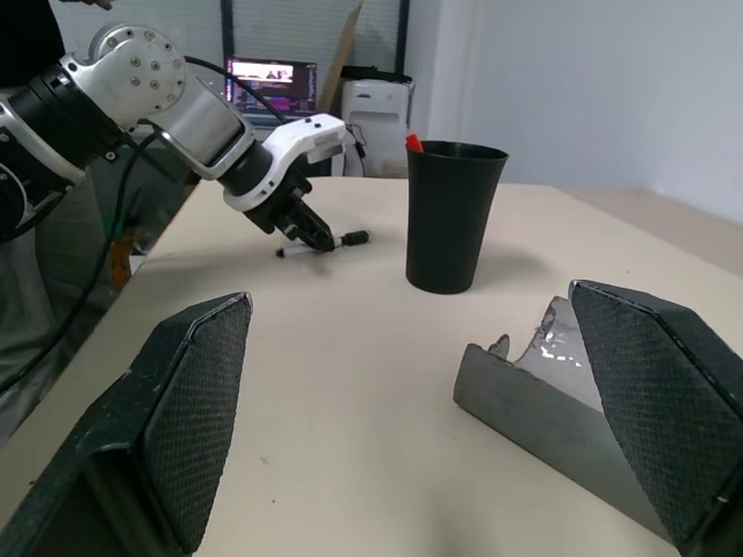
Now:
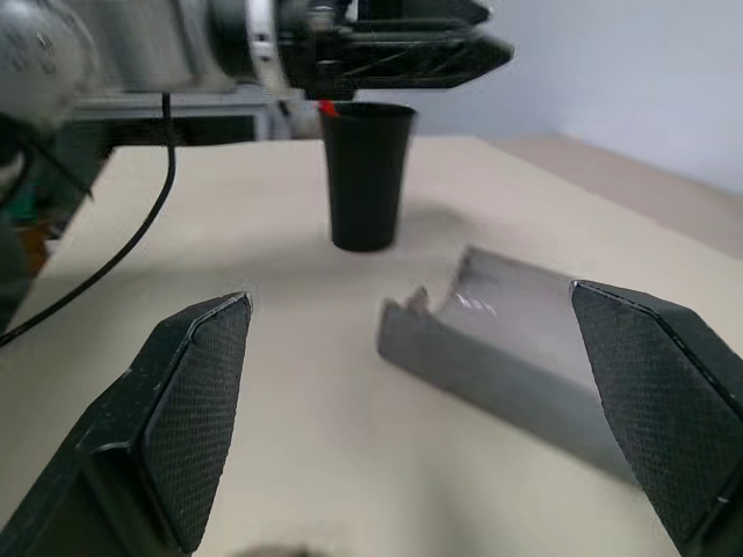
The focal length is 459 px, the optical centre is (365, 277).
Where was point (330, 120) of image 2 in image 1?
[415, 156]
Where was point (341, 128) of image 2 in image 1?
[426, 164]
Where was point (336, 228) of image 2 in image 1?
[412, 265]
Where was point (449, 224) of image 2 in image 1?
[532, 273]
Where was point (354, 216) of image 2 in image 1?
[434, 255]
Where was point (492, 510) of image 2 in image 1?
out of view
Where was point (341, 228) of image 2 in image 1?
[418, 266]
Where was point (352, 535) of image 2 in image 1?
out of view
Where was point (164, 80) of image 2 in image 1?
moved
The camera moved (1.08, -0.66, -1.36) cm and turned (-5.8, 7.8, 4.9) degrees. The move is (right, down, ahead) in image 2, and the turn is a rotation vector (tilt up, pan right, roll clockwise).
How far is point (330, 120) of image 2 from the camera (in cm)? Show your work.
Same point in image 1: (415, 156)
Lens distortion: small
Corrected for the turn = (415, 156) rotated by (5.8, -7.8, -4.9) degrees = (340, 104)
Shift in y = 104 - 120 = -16 px
Pixels from centre = 104 - 277 = -173 px
Depth = (focal length · move down - pixels from centre · move ahead) / shift = (459 · (-0.66) - (-173) · (-1.36)) / (-16) = (-302.94 - 235.28) / (-16) = -538.22 / (-16) = 33.6 cm
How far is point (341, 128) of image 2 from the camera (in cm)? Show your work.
Same point in image 1: (426, 164)
Lens distortion: small
Corrected for the turn = (426, 164) rotated by (5.8, -7.8, -4.9) degrees = (352, 112)
Shift in y = 112 - 128 = -16 px
Pixels from centre = 112 - 277 = -165 px
Depth = (focal length · move down - pixels from centre · move ahead) / shift = (459 · (-0.66) - (-165) · (-1.36)) / (-16) = (-302.94 - 224.4) / (-16) = -527.34 / (-16) = 33.0 cm
